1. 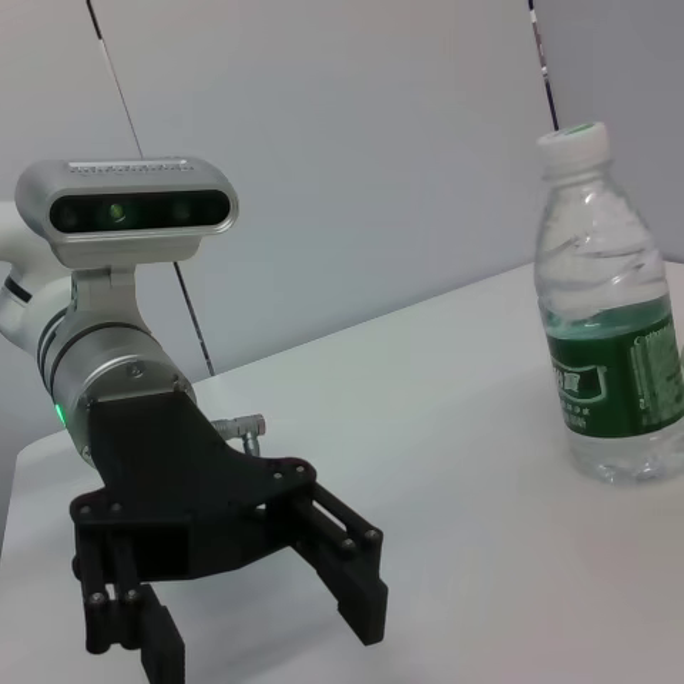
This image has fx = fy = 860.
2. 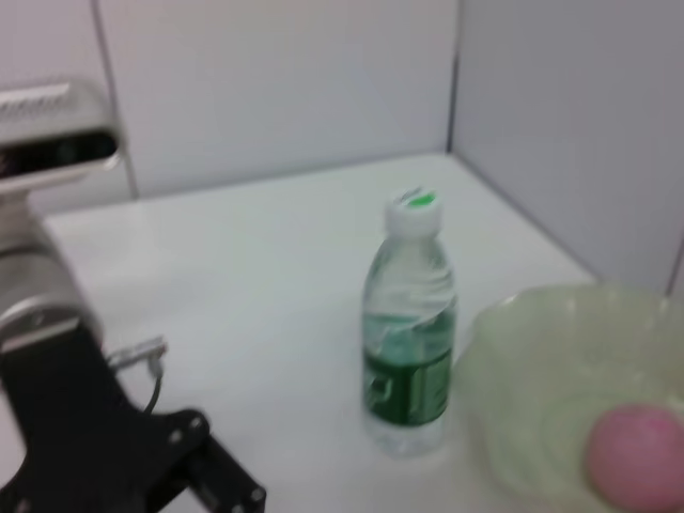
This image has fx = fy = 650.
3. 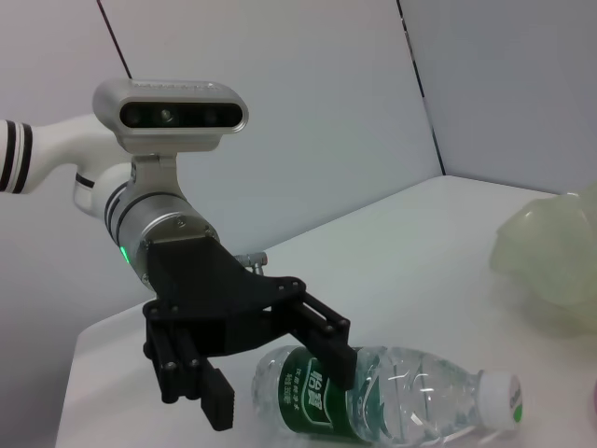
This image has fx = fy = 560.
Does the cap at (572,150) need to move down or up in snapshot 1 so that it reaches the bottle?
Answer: down
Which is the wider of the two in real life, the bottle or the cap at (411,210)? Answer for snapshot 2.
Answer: bottle
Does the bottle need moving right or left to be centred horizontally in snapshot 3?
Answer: left
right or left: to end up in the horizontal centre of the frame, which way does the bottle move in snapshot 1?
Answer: left
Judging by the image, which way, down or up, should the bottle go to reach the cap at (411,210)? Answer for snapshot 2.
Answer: up
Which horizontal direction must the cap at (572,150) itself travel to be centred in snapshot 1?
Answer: left
